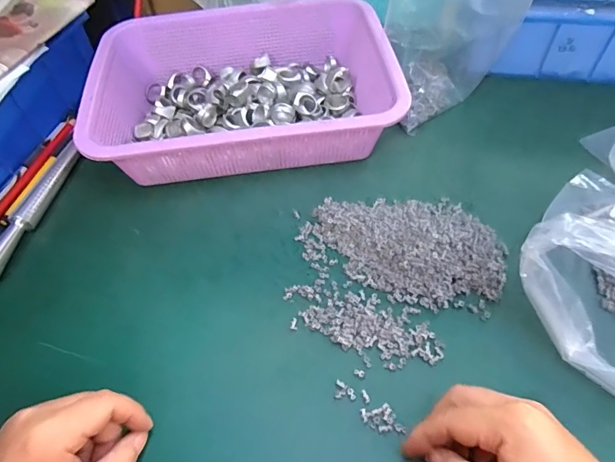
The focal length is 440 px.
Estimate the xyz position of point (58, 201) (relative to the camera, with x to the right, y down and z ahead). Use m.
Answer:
(-0.257, -0.031, 0.444)

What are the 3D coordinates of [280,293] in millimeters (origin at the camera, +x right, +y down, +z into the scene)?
(-23, 53, 375)

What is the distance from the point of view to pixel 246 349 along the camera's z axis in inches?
13.84

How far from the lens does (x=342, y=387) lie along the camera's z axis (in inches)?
12.90

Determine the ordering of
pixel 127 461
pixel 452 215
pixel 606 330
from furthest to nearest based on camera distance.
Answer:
pixel 452 215
pixel 606 330
pixel 127 461

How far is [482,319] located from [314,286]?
136mm

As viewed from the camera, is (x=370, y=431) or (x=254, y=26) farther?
(x=254, y=26)

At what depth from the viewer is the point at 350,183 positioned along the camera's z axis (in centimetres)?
44.0

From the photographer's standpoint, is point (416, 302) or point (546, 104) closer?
point (416, 302)

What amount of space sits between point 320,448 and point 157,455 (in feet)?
0.375

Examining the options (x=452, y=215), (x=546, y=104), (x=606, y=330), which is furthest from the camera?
(x=546, y=104)

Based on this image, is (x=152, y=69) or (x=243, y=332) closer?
(x=243, y=332)

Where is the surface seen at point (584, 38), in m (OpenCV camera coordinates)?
(0.300, -0.209, 0.471)

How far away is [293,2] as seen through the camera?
0.491 meters

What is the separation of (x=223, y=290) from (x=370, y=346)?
13.1cm

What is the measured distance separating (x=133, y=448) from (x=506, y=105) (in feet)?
1.597

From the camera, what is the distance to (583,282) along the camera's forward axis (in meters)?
0.369

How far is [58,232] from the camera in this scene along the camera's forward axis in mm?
428

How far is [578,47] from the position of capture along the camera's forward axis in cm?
48.0

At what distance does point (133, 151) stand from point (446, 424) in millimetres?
315

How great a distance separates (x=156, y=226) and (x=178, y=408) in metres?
0.173

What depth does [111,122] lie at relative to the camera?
42.6 centimetres

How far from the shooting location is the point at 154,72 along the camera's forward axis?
0.501 m
